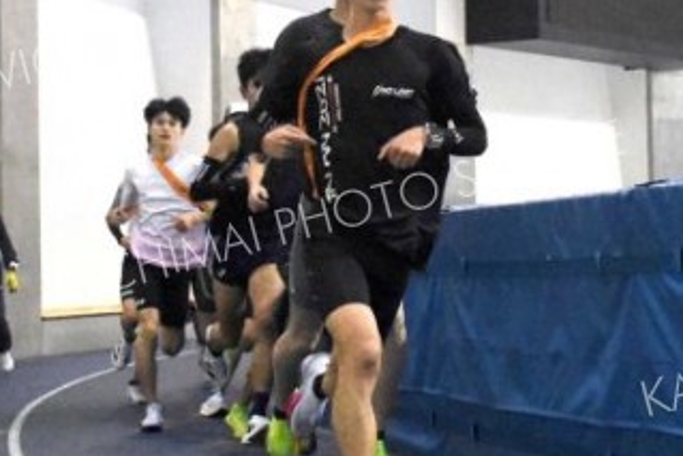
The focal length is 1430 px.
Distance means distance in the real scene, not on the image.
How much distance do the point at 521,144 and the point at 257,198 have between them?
59.7ft

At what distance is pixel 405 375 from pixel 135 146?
10988mm

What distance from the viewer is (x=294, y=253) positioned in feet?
16.2

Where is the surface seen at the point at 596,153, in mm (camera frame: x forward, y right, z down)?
(26017, 4645, -1366)

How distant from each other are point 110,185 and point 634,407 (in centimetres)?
1278

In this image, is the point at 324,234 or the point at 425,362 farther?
the point at 425,362

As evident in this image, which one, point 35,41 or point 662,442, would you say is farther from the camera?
point 35,41

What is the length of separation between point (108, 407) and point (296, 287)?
197 inches

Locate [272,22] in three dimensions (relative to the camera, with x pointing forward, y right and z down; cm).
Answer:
(1973, -95, -284)

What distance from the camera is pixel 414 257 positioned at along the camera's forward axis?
15.5 ft

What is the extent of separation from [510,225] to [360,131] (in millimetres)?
1725

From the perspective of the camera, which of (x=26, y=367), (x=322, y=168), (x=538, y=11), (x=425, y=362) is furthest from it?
(x=538, y=11)

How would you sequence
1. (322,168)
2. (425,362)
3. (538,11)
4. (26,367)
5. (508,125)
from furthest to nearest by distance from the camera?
(508,125)
(538,11)
(26,367)
(425,362)
(322,168)

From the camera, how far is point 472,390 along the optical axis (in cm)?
647

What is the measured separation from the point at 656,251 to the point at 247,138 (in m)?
2.09

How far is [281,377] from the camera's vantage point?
18.4ft

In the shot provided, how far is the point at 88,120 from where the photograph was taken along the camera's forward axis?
16947 mm

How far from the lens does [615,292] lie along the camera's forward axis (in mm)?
5466

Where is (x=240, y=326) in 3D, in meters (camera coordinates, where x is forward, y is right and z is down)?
(8.13, -0.57, 0.56)

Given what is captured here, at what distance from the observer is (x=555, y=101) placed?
995 inches

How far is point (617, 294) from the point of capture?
5.45m

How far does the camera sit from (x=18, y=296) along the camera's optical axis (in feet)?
48.7

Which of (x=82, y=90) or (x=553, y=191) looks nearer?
(x=82, y=90)
